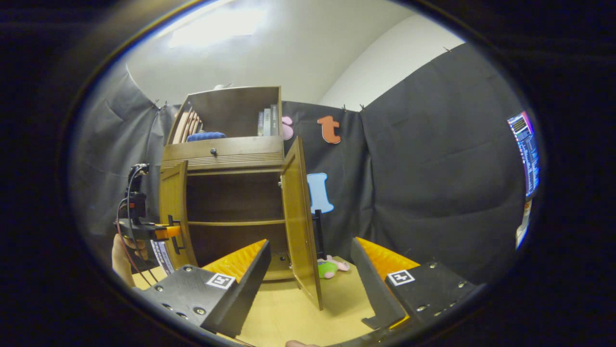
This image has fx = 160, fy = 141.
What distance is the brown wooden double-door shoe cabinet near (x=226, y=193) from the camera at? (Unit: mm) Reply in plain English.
In camera coordinates, the brown wooden double-door shoe cabinet near (x=226, y=193) has a depth of 819 millimetres.

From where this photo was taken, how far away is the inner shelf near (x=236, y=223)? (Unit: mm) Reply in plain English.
From where the picture was taken, the inner shelf near (x=236, y=223) is about 499 millimetres away.

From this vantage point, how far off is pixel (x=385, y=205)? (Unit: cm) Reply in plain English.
The camera sees pixel (x=385, y=205) at a depth of 96.3 centimetres.

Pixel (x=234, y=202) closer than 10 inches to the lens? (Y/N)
N.

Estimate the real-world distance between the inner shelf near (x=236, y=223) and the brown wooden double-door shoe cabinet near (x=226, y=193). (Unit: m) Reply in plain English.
The real-world distance between the inner shelf near (x=236, y=223) and the brown wooden double-door shoe cabinet near (x=226, y=193) is approximately 0.399 metres.

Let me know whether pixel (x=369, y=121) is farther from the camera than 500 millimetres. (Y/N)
Y.

